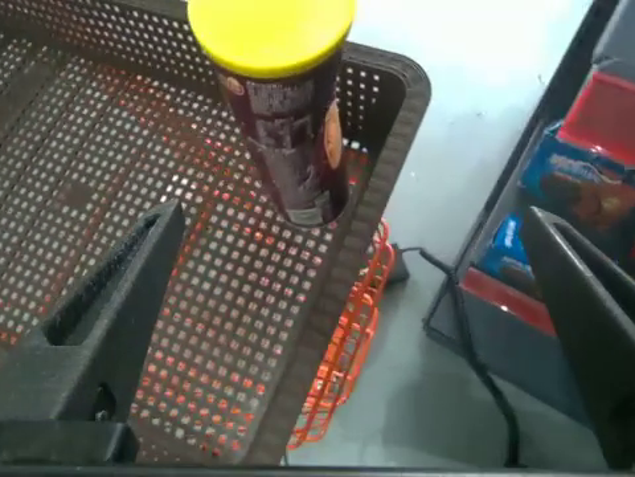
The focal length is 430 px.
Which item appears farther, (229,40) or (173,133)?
(173,133)

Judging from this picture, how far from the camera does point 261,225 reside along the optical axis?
0.373 meters

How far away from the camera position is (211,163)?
15.37 inches

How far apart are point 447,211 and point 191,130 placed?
84.3 cm

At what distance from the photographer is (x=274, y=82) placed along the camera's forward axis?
0.586 ft

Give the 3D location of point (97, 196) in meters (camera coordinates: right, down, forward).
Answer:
(-0.207, -0.039, 0.408)

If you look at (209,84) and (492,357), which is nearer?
(209,84)

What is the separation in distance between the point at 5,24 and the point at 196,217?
0.313 meters

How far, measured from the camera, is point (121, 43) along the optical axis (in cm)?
41.0

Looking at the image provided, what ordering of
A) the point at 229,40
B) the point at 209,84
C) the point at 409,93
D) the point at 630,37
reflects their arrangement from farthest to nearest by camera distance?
the point at 209,84 → the point at 409,93 → the point at 630,37 → the point at 229,40

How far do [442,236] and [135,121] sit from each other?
2.799ft

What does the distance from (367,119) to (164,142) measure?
0.188 m

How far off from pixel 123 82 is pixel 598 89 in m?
0.408

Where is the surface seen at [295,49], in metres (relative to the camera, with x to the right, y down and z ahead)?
(-0.009, -0.074, 0.171)

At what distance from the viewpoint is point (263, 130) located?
209mm

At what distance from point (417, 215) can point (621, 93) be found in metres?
0.904

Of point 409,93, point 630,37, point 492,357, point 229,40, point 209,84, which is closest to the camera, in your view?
point 229,40

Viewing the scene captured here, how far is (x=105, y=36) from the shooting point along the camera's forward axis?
0.412 m

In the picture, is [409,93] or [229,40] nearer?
[229,40]

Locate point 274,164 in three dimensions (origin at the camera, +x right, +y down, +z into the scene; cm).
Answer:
(-2.4, -4.0, 24.0)

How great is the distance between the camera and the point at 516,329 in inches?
35.87

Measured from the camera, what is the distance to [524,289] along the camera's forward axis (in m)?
0.555

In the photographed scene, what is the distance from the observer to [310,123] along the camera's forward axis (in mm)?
211
